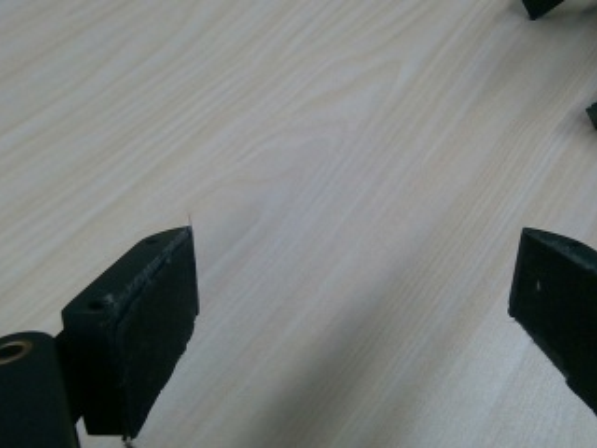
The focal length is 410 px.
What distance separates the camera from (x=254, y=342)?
164 mm

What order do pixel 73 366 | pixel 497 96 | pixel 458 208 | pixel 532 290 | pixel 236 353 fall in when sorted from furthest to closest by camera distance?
pixel 497 96 > pixel 458 208 > pixel 236 353 > pixel 532 290 > pixel 73 366

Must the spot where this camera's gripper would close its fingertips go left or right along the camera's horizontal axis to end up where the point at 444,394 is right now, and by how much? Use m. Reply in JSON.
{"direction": "right", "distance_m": 0.040}

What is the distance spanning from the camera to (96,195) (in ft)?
0.649

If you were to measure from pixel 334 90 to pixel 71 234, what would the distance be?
151 millimetres

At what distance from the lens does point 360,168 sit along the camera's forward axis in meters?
0.199

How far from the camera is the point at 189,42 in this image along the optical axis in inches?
9.65

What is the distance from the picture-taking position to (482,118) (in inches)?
8.35

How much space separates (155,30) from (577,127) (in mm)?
250

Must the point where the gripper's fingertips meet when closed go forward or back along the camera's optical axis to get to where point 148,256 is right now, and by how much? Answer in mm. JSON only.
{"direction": "back", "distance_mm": 31}

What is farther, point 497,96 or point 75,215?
point 497,96

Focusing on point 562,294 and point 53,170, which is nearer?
point 562,294

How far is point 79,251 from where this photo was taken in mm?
185

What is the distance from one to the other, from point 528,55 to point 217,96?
0.608 feet

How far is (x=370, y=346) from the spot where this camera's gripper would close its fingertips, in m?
0.067

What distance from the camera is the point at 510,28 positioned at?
0.245m

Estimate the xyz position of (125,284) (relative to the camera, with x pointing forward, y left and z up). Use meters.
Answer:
(0.071, 0.030, -0.010)

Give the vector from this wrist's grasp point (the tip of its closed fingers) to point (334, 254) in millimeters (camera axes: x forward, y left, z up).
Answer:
(68, 0, -7)

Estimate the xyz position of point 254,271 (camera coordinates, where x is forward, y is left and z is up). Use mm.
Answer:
(178, 19, -21)

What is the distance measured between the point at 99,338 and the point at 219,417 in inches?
4.06

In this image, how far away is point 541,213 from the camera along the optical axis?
0.185m

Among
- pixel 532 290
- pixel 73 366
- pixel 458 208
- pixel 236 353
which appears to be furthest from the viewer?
pixel 458 208

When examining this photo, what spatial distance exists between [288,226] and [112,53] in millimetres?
157

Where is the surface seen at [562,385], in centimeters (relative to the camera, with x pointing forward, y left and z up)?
(15.1, -10.3, -6.3)

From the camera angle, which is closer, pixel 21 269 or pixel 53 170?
pixel 21 269

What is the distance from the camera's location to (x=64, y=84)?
232 mm

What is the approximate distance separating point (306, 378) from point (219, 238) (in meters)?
0.072
